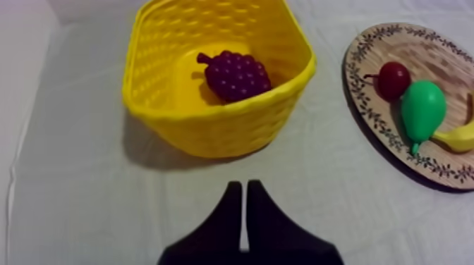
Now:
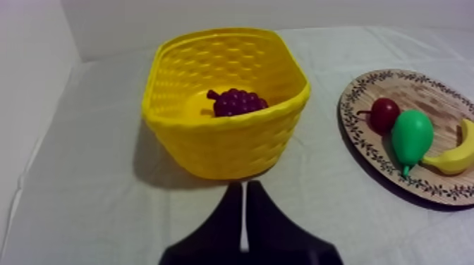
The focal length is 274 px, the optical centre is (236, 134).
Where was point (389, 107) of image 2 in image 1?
[399, 74]
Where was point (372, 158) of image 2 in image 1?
[379, 131]
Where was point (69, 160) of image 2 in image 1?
[57, 142]
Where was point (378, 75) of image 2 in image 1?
[385, 30]
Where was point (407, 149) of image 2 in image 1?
[418, 125]
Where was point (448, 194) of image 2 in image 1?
[455, 175]
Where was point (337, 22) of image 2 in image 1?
out of view
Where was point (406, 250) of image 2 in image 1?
[409, 235]
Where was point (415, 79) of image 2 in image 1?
[425, 36]
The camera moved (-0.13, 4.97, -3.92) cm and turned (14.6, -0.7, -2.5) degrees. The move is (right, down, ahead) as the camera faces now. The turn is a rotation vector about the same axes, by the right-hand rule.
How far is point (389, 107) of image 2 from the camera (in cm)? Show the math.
In image 1: (399, 74)
Lens distortion: too large to triangulate
Depth ≈ 36.4 cm
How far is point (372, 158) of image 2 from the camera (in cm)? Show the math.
In image 1: (379, 131)
Lens distortion: too large to triangulate
Depth ≈ 34.0 cm
